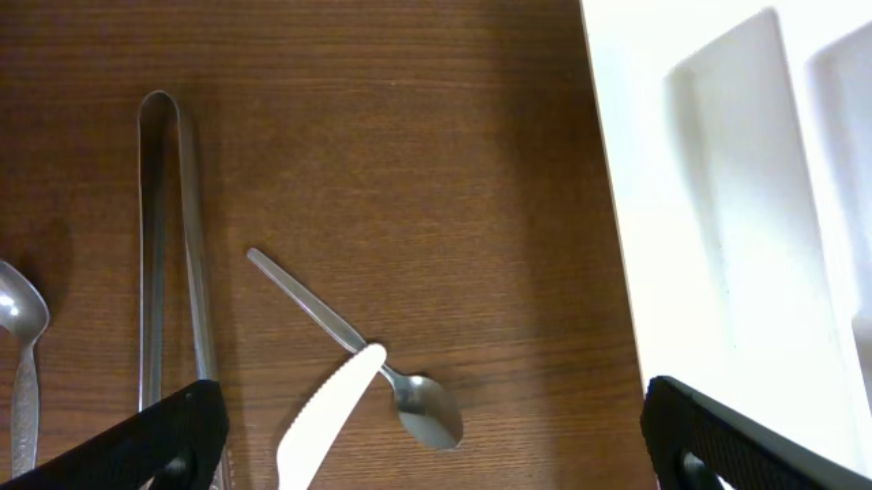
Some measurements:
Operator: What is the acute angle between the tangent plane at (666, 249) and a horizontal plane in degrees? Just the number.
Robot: 1
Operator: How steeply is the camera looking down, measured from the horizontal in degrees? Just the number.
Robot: 84
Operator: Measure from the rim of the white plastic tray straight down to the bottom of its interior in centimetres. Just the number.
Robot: 4.8
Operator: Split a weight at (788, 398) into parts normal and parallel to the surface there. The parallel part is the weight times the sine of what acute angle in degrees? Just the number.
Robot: 81
